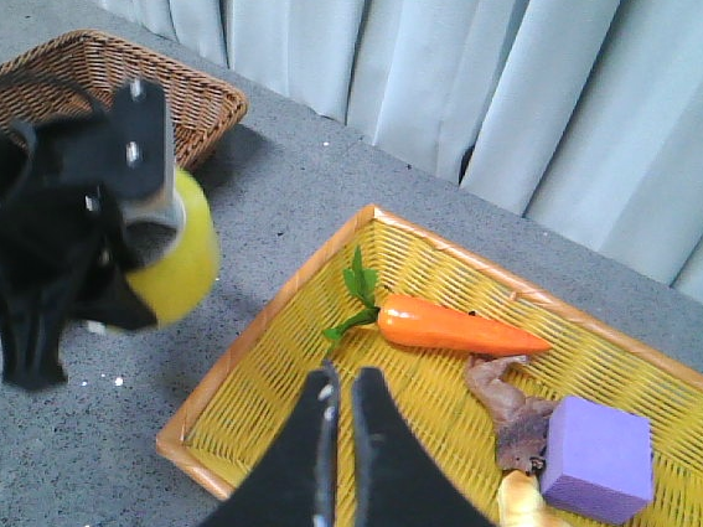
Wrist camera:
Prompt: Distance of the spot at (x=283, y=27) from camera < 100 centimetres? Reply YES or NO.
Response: YES

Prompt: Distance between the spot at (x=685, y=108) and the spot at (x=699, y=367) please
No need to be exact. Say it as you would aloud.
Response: Twenty-three centimetres

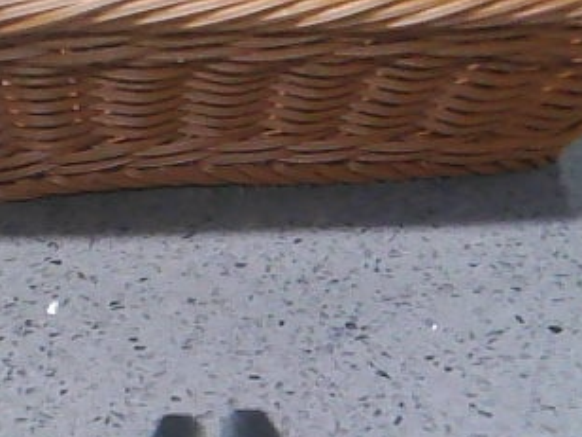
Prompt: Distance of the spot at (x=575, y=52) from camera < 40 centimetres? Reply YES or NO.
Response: YES

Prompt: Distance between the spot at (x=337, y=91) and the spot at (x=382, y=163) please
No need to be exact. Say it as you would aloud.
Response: Four centimetres

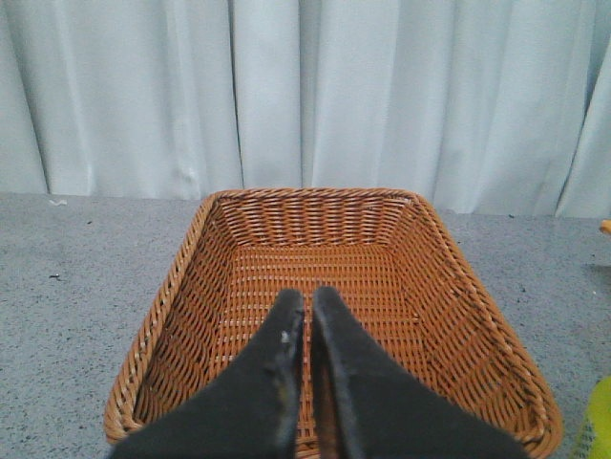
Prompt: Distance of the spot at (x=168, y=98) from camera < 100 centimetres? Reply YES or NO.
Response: YES

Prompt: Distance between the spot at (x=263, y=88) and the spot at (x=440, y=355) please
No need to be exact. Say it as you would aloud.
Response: Thirty-eight centimetres

